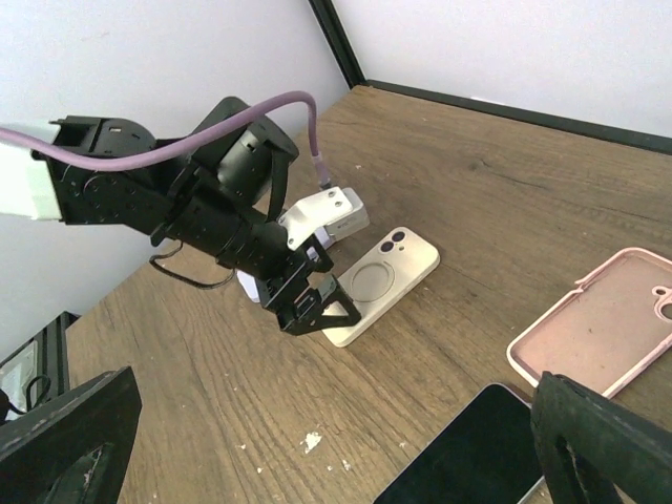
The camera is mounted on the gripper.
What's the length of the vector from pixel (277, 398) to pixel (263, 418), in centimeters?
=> ~2.4 cm
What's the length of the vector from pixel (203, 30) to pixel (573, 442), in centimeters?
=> ~77.4 cm
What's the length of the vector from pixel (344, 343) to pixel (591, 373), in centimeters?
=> ~22.0 cm
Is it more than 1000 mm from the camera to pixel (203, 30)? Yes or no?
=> No.
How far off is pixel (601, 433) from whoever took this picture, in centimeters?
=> Pixel (601, 433) sits about 7.0 cm away.
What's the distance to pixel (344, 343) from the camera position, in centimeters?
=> It's 42.9 cm away.
